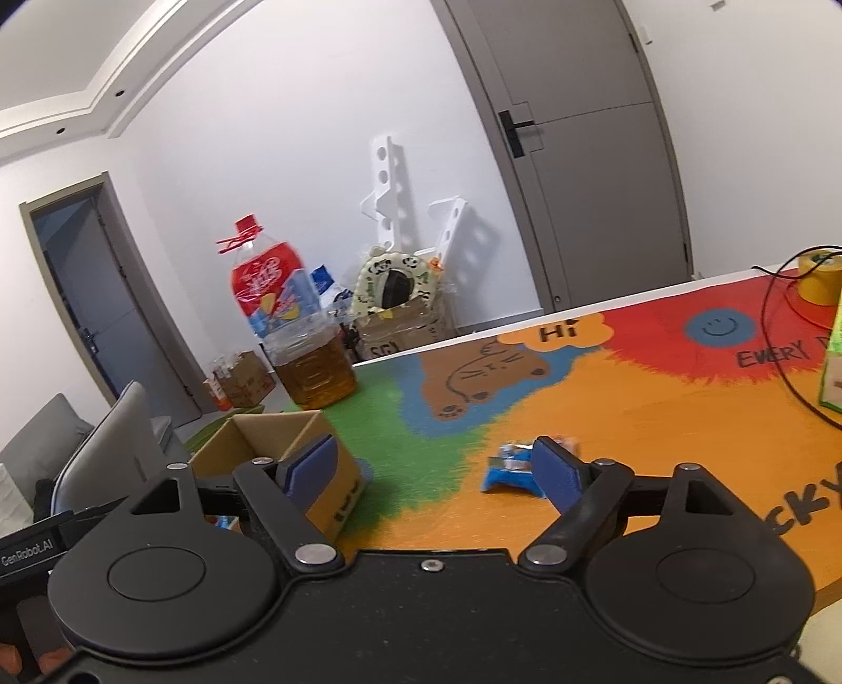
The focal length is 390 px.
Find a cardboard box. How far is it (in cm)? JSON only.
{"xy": [413, 324], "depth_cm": 181.3}
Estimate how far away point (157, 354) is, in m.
2.426
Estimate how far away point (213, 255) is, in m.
2.233
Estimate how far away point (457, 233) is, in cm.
188.7
